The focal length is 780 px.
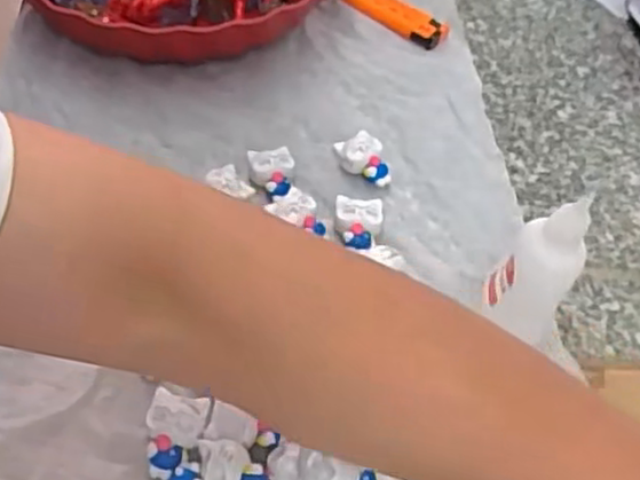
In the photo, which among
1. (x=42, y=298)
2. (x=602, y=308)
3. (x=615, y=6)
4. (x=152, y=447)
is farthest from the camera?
(x=615, y=6)

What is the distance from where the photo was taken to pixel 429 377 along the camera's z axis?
0.256m

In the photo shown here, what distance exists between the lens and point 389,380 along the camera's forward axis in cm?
25.3

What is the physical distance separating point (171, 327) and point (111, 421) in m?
0.117

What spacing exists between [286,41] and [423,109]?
10.0 centimetres

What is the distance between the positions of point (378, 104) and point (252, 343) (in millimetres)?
285

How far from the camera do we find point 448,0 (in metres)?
0.562

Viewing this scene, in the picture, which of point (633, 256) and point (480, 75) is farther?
point (480, 75)

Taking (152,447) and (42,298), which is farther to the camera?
(152,447)

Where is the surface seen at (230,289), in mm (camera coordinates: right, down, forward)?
(-28, 15, 241)

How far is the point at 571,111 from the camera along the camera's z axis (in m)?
0.525

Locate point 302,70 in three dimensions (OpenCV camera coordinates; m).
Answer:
(-0.012, -0.113, 0.516)

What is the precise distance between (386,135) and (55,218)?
0.287m

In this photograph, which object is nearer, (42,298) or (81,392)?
(42,298)

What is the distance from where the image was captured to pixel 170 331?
0.828ft

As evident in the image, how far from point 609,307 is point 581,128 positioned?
0.432 feet

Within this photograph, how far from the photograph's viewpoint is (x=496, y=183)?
1.561ft

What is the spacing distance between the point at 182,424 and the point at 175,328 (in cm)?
9.6

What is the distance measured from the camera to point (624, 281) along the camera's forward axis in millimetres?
449

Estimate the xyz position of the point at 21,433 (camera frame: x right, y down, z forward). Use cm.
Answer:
(-12.7, 8.2, 32.8)

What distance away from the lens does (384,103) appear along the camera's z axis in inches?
19.80

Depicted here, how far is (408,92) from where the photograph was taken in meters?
0.511

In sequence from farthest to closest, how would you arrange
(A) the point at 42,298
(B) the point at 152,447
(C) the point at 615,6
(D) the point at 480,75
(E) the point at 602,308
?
(C) the point at 615,6
(D) the point at 480,75
(E) the point at 602,308
(B) the point at 152,447
(A) the point at 42,298
